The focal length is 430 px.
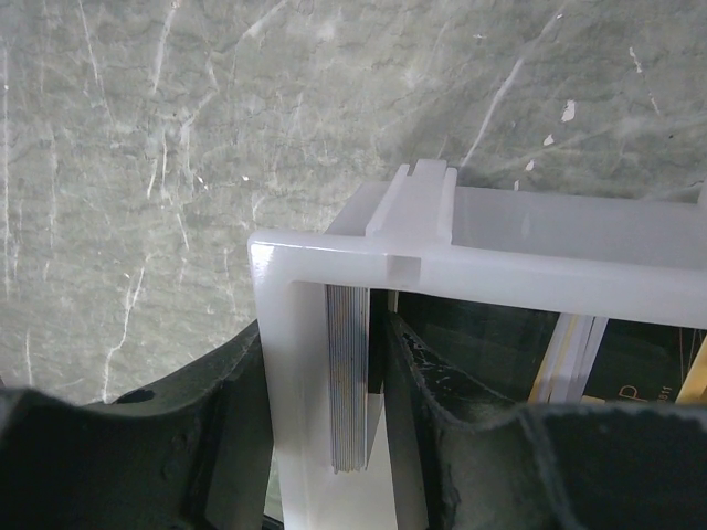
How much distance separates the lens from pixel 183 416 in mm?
61

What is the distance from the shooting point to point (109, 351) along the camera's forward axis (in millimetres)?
314

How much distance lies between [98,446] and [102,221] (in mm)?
249

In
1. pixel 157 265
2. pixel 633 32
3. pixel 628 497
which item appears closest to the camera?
pixel 628 497

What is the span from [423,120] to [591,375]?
11.8cm

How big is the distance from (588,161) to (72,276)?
308 millimetres

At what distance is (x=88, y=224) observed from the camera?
0.260 metres

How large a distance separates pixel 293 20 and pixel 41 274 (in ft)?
0.852

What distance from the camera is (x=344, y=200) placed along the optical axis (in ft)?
0.628

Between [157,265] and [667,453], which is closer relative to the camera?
[667,453]

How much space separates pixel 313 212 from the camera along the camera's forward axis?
19.9 cm

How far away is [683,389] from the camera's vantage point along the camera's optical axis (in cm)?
15.7

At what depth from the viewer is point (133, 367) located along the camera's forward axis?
313 millimetres

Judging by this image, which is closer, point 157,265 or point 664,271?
point 664,271

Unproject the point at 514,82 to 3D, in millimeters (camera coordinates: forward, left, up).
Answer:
(147, -56, 64)

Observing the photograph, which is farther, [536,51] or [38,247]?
[38,247]

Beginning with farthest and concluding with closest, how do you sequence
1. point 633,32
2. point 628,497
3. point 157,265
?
point 157,265 > point 633,32 > point 628,497

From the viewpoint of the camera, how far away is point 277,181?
0.652ft

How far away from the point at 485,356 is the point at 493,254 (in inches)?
4.06

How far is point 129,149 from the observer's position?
0.729 ft

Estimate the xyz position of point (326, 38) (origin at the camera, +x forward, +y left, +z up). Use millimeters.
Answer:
(163, 10, 87)

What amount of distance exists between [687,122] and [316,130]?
0.130 meters

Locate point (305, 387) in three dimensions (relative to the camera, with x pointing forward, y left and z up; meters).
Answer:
(0.118, 0.013, -0.032)
